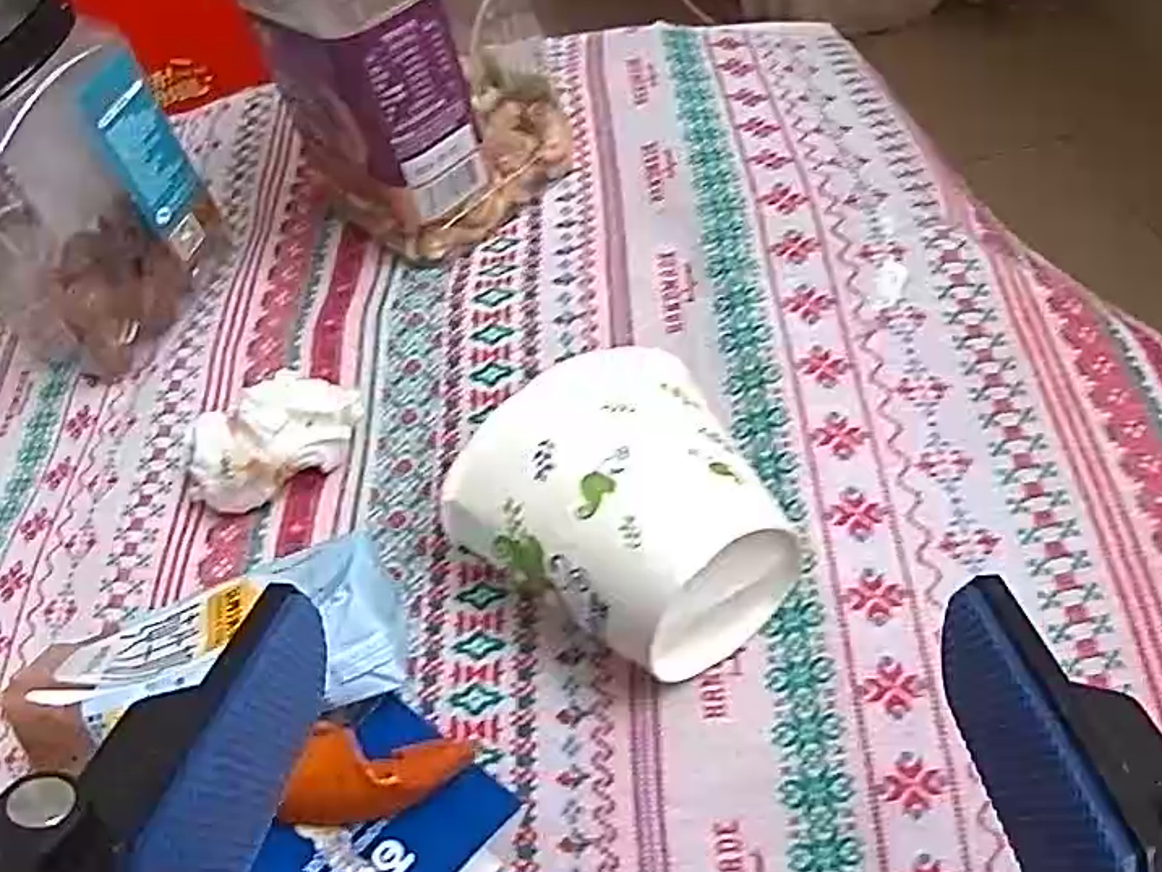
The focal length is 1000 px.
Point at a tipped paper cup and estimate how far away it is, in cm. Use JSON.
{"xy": [611, 503], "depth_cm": 25.4}
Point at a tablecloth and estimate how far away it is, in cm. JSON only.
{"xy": [819, 277], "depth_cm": 35.8}
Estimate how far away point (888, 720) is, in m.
0.25
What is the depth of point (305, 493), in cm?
34.1
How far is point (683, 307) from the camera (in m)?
0.36
